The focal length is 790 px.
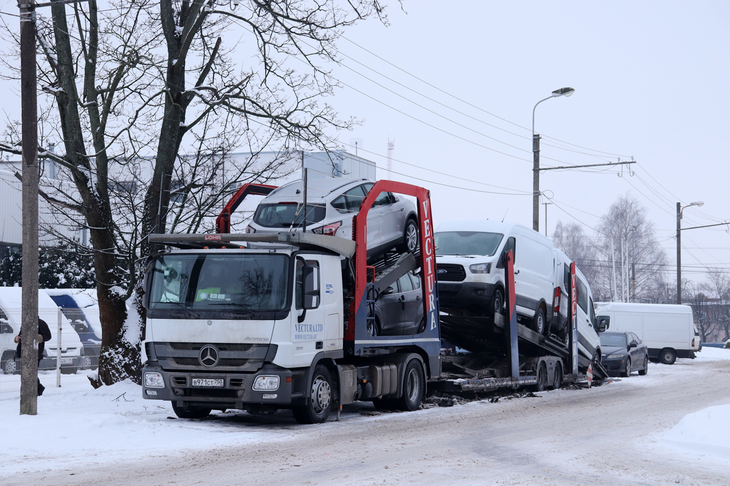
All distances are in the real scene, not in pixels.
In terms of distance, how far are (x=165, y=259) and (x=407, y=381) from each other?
4.57 m

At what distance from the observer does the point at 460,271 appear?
1527 centimetres

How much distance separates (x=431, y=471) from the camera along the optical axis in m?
7.57

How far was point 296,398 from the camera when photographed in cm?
1052

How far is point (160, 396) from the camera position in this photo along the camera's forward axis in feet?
34.8

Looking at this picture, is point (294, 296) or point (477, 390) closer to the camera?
point (294, 296)

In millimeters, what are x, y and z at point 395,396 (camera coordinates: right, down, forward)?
(501, 2504, 12812)

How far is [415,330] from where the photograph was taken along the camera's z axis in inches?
530

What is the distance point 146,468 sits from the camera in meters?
7.53

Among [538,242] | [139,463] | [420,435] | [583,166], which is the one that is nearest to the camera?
[139,463]

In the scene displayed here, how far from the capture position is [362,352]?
11727 millimetres

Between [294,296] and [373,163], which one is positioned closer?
[294,296]

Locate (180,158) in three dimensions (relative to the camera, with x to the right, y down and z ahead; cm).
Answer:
(-334, -153, 1423)

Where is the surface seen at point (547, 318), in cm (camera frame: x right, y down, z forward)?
(416, 173, 1794)

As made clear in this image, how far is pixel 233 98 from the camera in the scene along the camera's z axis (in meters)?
14.8

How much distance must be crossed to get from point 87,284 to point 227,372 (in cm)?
2280

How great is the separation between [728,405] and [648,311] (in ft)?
71.1

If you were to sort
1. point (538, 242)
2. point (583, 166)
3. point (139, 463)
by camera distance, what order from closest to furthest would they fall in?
point (139, 463) → point (538, 242) → point (583, 166)

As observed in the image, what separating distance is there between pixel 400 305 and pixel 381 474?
5893 mm

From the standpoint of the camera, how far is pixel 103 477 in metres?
7.06

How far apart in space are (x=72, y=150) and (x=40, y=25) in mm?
2299

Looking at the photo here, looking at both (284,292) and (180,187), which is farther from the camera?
(180,187)

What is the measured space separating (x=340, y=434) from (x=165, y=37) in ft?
27.4
